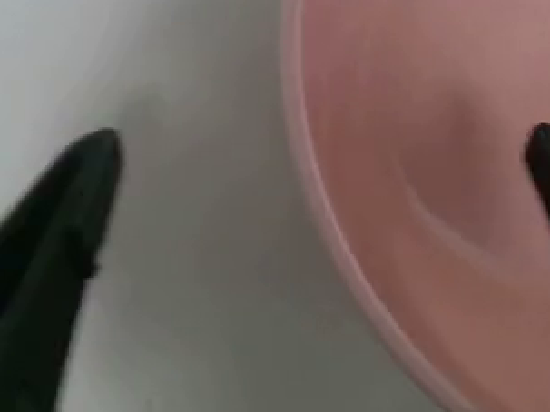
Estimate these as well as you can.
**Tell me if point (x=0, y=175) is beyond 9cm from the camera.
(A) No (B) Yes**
(B)

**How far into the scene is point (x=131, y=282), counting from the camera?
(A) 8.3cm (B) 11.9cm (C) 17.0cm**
(C)

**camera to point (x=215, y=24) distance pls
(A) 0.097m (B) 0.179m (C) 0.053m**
(B)

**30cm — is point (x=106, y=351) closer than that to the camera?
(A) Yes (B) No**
(A)

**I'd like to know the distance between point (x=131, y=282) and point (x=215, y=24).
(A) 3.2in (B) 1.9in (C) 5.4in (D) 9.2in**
(A)

